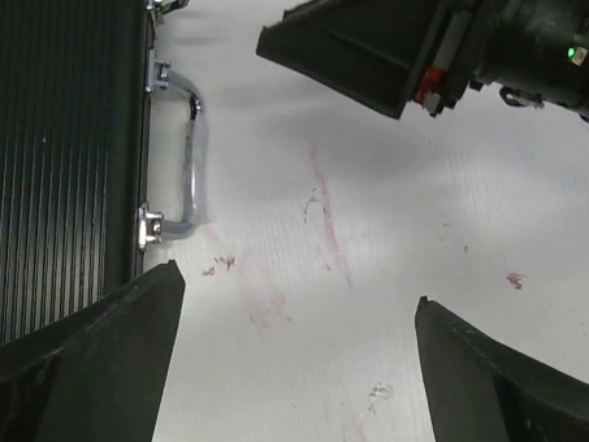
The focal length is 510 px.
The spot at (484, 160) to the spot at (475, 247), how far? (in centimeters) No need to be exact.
roughly 7cm
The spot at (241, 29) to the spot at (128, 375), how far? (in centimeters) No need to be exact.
roughly 33cm
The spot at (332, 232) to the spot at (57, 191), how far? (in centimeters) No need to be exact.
roughly 19cm
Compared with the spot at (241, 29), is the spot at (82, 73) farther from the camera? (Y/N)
N.
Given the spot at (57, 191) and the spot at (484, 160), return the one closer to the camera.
Closer: the spot at (57, 191)
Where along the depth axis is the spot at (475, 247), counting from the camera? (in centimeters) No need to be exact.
It's roughly 40cm from the lens.
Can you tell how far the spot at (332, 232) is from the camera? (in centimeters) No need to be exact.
Roughly 38cm.
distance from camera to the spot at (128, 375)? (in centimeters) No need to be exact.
The depth is 11cm.
